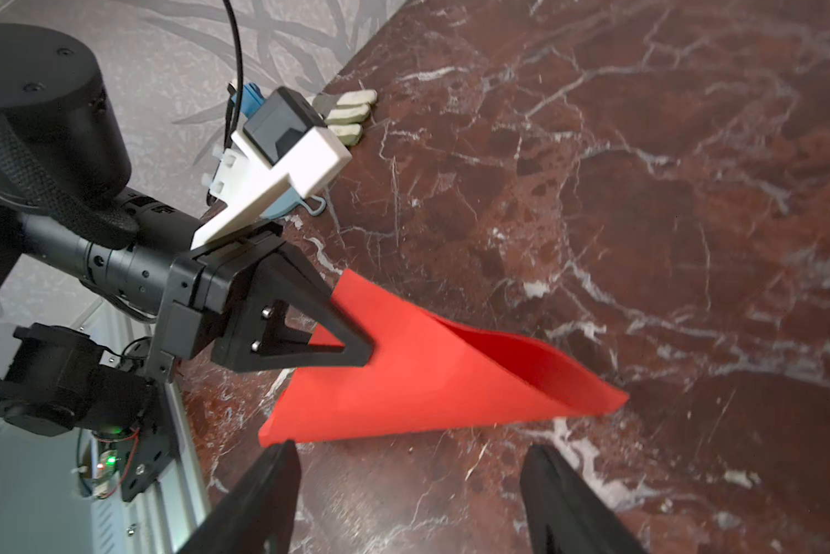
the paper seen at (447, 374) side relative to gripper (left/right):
right
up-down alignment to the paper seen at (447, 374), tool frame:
down: 6.5 centimetres
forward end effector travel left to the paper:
9.5 centimetres
